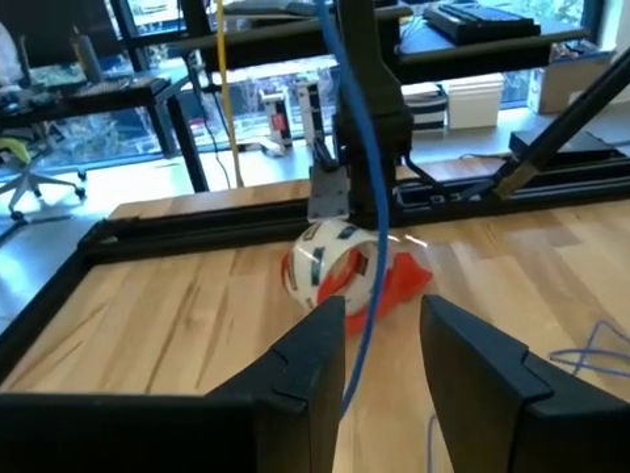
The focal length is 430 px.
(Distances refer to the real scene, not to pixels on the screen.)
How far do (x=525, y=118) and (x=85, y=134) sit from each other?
3.182 meters

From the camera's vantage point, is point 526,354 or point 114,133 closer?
point 526,354

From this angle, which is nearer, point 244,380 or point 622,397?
point 244,380

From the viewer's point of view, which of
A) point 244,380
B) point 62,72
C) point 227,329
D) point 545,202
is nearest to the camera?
point 244,380

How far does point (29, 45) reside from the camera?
2.624 meters

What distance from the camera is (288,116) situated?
314.0 centimetres

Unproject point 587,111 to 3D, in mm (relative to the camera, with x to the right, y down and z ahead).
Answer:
(291, -134, 438)

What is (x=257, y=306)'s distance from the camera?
1.386ft

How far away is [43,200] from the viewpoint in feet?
9.798

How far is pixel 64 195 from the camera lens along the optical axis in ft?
10.000

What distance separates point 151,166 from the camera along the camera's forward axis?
3247 mm

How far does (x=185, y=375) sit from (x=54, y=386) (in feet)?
0.383

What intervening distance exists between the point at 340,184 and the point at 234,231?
154 millimetres

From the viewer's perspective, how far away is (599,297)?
35.9 cm

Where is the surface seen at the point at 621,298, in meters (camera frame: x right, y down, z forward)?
(0.266, 0.054, 0.354)

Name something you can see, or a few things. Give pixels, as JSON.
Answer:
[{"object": "hanging cord", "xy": [377, 214]}]

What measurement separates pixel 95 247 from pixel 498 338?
1.844ft

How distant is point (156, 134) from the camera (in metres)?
3.301
